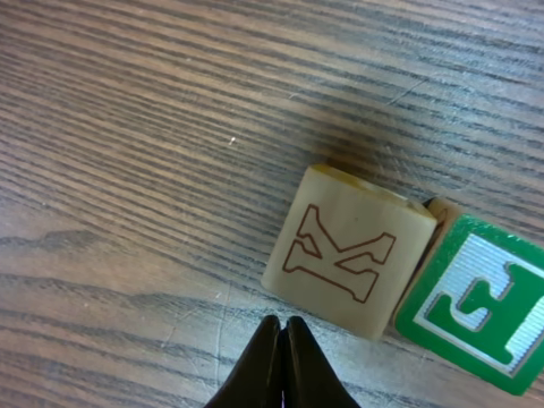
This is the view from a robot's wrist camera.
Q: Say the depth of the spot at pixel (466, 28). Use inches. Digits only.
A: 3.7
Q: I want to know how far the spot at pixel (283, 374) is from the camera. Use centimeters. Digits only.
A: 7.4
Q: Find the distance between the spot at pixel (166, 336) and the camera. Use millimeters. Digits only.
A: 128
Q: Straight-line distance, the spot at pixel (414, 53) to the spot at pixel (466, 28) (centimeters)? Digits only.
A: 1.4
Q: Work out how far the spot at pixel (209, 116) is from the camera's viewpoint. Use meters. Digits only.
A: 0.114
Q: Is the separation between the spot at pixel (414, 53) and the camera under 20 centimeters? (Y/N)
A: Y
